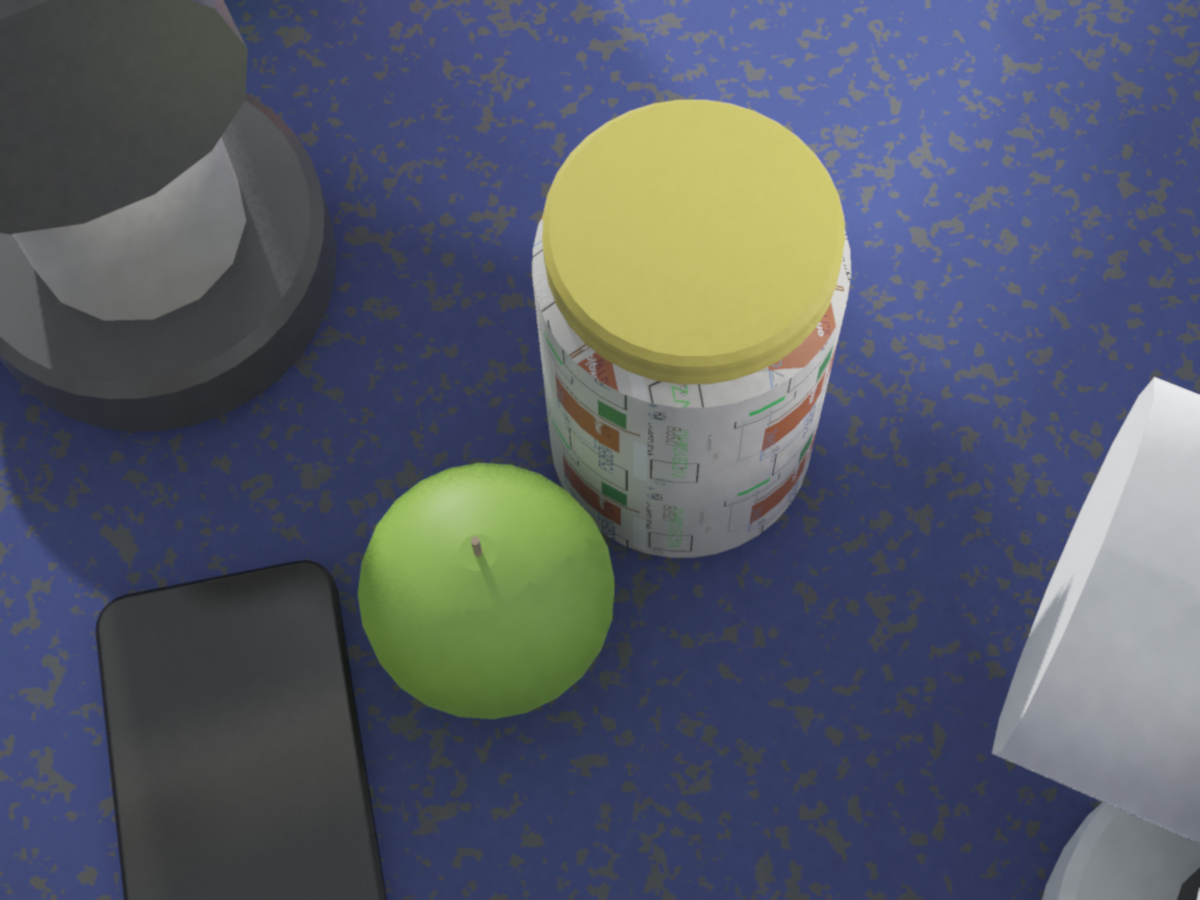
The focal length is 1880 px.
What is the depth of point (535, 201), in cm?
65.4
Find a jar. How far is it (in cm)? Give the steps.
Pixel: (688, 322)
Opposite edges: (534, 293), (832, 361)
Apparent size = √((832 − 534)² + (361 − 293)²) = 306 px
Physical size ≈ 8.3 cm
Depth = focal length × physical size / apparent size = 1880 × 8.3 / 306 = 51.0 cm
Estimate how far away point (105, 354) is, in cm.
59.6
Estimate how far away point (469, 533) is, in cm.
53.3
